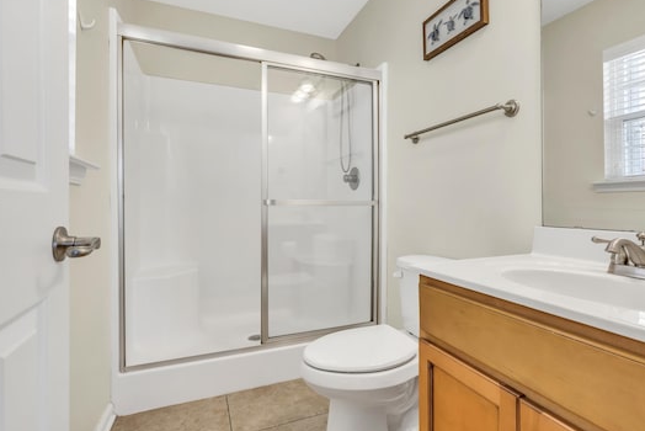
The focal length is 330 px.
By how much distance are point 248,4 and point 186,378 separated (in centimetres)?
244

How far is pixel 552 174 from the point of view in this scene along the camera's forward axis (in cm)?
114

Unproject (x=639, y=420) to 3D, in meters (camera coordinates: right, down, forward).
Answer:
(0.46, 0.29, 0.47)

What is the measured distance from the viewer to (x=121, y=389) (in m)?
1.69

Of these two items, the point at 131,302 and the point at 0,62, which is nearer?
the point at 0,62

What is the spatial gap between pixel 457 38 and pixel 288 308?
5.71ft

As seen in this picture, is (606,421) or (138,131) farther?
(138,131)

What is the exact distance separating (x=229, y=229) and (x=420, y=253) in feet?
4.65

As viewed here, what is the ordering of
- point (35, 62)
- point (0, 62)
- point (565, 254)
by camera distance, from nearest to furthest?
1. point (0, 62)
2. point (35, 62)
3. point (565, 254)

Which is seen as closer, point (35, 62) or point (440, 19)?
point (35, 62)

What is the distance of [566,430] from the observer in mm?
563

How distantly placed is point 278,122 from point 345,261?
1000 millimetres

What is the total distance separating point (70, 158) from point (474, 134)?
4.93 ft

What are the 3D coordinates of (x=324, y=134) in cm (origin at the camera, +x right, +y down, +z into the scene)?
(2, -53, 218)

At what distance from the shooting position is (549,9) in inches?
44.0

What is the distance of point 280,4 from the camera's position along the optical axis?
2.37m

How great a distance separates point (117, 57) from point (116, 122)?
323 mm

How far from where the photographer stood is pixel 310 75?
6.92 feet

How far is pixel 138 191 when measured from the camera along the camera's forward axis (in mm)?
2086

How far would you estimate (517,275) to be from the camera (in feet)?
3.02

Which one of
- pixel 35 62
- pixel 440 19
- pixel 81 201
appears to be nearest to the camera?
pixel 35 62

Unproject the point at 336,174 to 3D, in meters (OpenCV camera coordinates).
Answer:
(0.10, -0.27, 2.19)

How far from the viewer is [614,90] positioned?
0.97 meters
